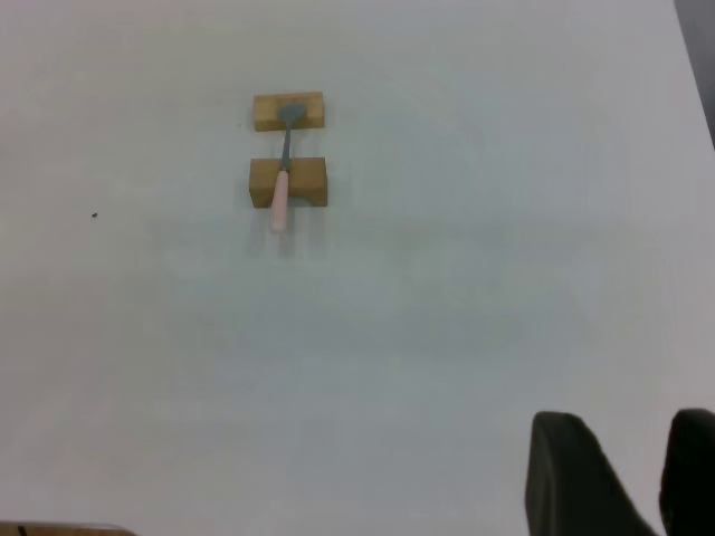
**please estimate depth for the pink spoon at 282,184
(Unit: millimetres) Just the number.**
538

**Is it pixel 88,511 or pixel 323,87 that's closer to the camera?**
pixel 88,511

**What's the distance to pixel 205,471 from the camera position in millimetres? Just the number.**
471

